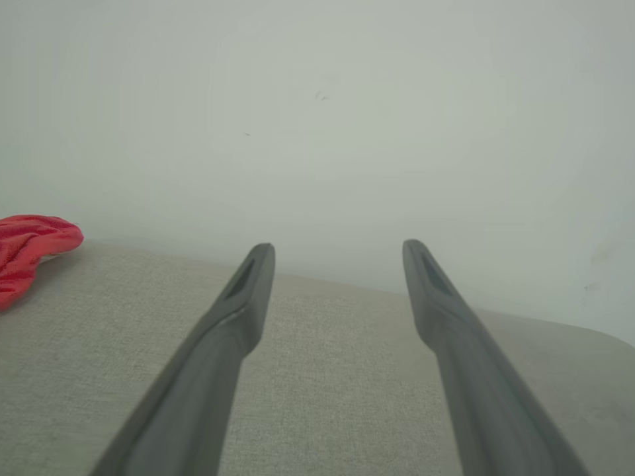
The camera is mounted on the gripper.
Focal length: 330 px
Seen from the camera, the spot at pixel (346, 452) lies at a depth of twenty-five centimetres.
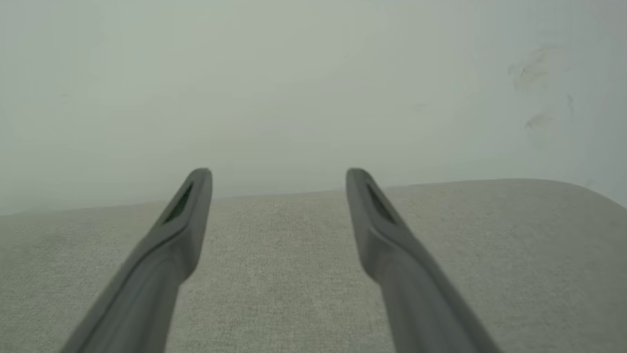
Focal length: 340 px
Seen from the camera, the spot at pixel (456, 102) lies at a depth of sixty-one centimetres.
